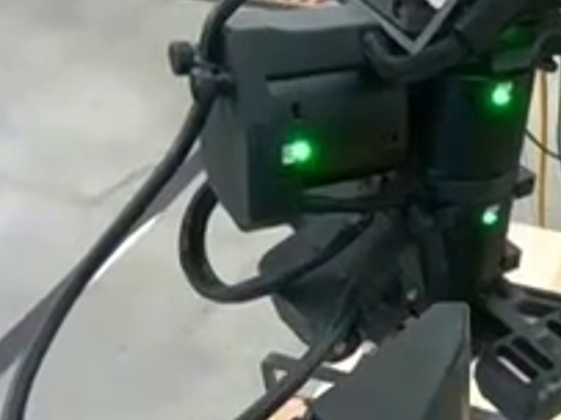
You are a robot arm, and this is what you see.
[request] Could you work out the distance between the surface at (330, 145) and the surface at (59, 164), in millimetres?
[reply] Around 2226 mm, point to point.
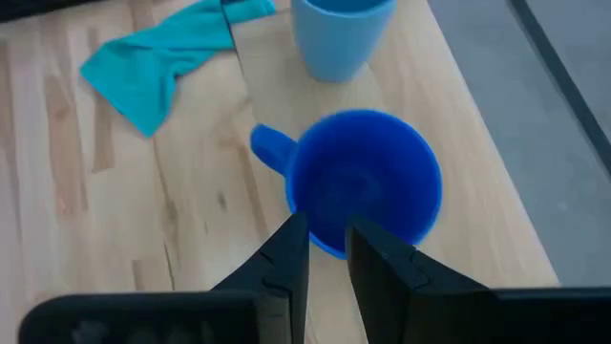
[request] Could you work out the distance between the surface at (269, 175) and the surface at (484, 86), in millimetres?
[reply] Around 1365 mm, point to point.
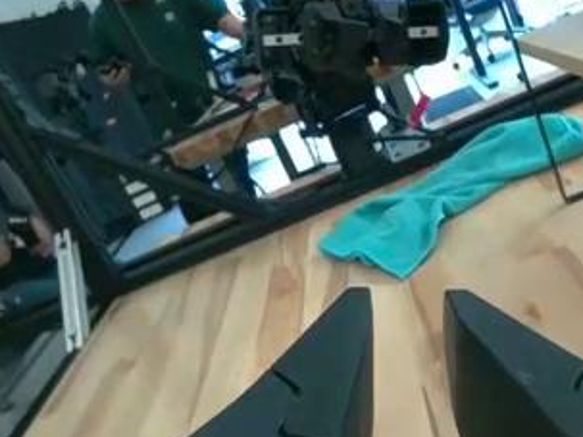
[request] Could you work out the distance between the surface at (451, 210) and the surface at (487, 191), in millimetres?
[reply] Around 44 mm, point to point.
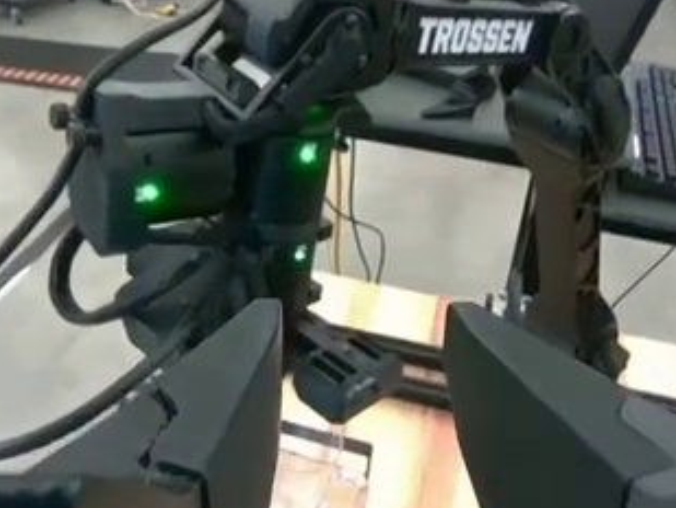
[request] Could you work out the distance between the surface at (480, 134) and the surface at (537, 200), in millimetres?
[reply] Around 397 mm, point to point.
